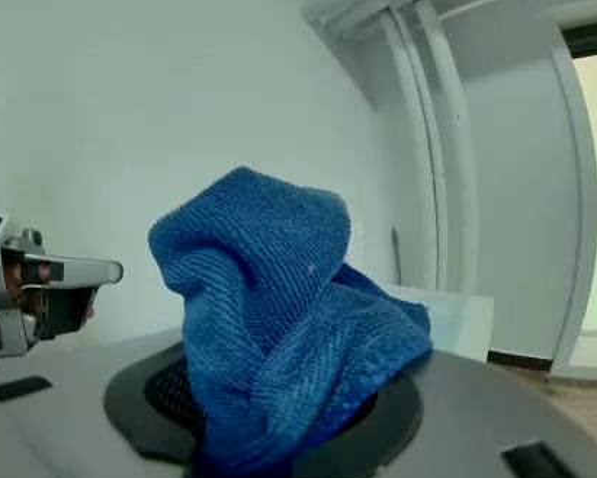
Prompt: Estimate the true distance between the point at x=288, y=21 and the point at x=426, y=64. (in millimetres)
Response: Close to 729mm.

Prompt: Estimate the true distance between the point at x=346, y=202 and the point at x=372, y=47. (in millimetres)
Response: Close to 1047mm.

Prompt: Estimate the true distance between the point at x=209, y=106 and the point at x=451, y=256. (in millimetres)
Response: Close to 1234mm.

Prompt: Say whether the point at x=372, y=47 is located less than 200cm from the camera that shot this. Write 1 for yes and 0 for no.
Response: 1

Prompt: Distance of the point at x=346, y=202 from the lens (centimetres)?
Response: 107.1cm.

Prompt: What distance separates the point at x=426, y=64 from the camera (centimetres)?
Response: It's roughly 85.1cm from the lens.

